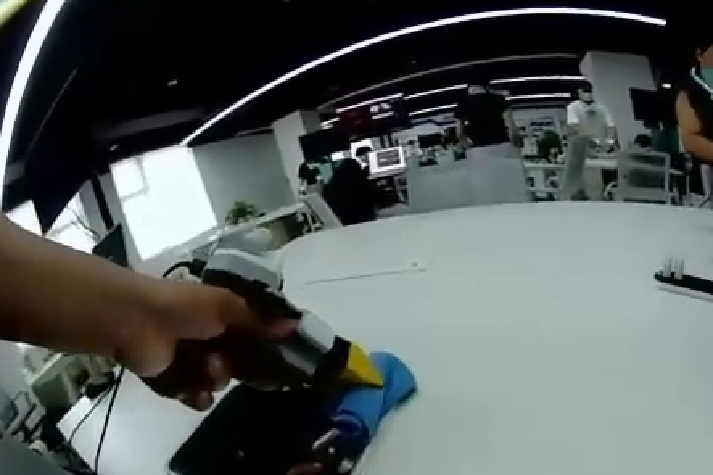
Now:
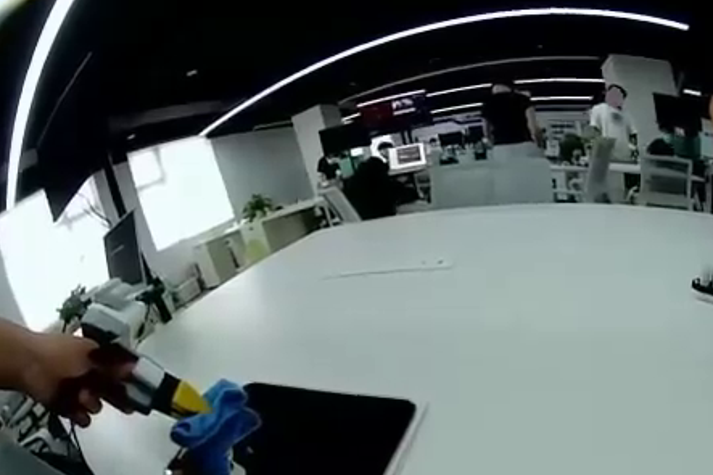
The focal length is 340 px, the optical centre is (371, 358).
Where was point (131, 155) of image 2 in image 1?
[114, 165]
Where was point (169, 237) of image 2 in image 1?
[153, 246]
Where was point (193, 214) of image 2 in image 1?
[176, 223]
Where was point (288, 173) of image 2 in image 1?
[270, 179]
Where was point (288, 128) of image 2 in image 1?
[269, 134]
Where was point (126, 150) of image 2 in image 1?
[109, 161]
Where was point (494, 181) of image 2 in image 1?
[472, 181]
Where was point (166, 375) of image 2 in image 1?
moved
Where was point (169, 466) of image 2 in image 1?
[170, 460]
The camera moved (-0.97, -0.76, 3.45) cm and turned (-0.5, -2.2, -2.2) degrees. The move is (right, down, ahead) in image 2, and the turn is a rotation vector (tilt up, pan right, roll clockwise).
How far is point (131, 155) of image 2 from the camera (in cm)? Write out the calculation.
Same point in image 1: (114, 165)
Lens distortion: too large to triangulate
Depth by eye ~ 320.1 cm
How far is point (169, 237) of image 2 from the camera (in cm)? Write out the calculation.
Same point in image 1: (153, 246)
Lens distortion: too large to triangulate
Depth by eye ~ 397.7 cm
